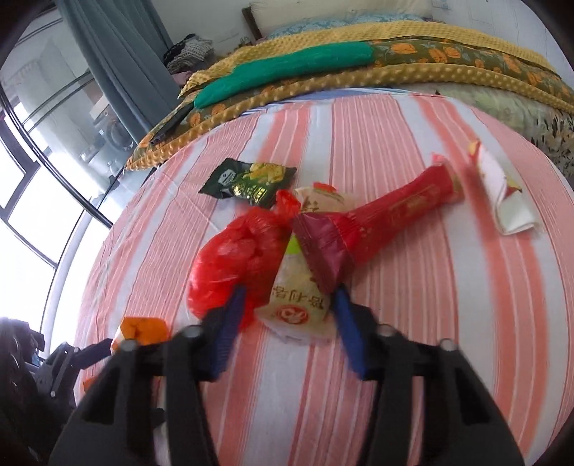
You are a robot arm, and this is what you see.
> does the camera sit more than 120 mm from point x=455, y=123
yes
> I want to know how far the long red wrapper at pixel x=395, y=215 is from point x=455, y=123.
186 mm
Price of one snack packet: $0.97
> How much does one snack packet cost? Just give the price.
$0.97
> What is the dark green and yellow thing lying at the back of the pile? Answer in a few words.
A small snack packet
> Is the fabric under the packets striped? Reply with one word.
Yes
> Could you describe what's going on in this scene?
A dark gripper is reaching toward a small pile of colourful packets, mostly red, on a surface covered with pink and white striped fabric. Behind it are folded patterned cloths with a green strip on top, and a grey curtain hangs beside a bright window on the left.
